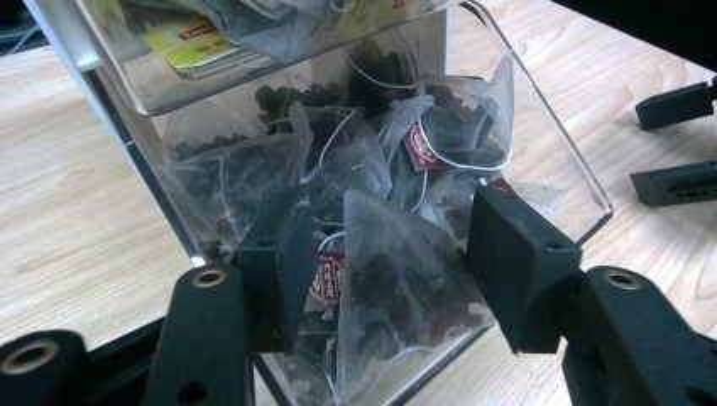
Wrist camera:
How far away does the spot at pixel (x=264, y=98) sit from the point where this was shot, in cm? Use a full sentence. Seen from the camera, the spot at pixel (x=264, y=98) lies at a depth of 14.7 centimetres.
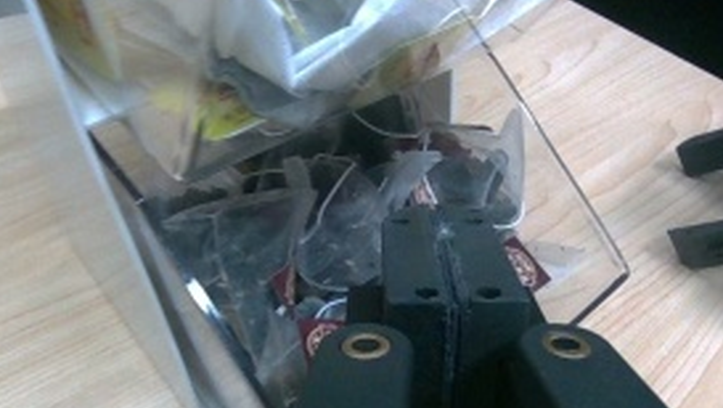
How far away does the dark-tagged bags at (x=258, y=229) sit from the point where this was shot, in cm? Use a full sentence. Seen from the camera, the dark-tagged bags at (x=258, y=229) lies at a depth of 17.0 centimetres.
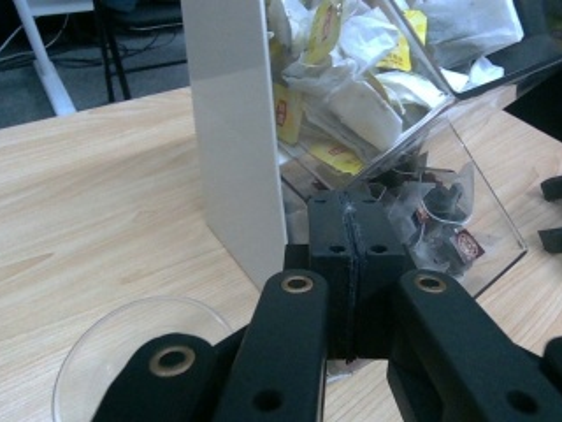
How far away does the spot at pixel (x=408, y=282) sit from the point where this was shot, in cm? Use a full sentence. Seen from the camera, the spot at pixel (x=408, y=282) lies at a depth of 7.4 centimetres.
